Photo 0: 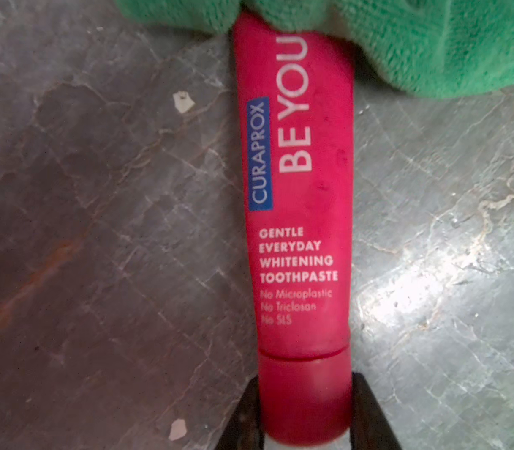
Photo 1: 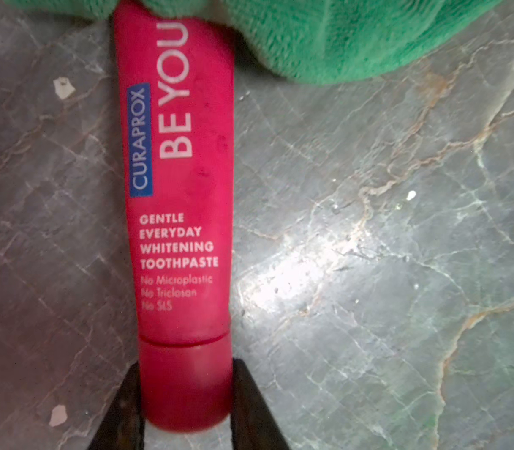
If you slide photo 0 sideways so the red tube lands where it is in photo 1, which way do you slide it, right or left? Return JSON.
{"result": "left"}
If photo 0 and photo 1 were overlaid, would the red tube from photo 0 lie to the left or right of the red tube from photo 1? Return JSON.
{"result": "right"}
